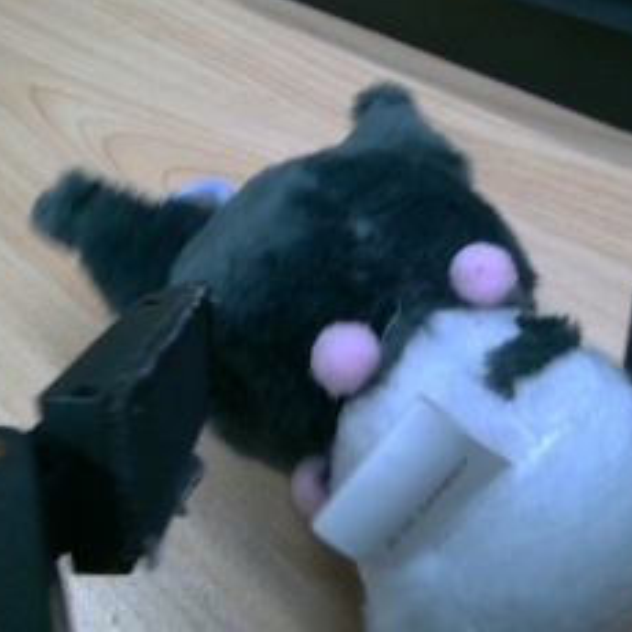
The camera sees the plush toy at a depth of 8.2 cm.
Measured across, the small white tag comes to 1.1 cm.
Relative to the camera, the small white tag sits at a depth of 6.7 cm.
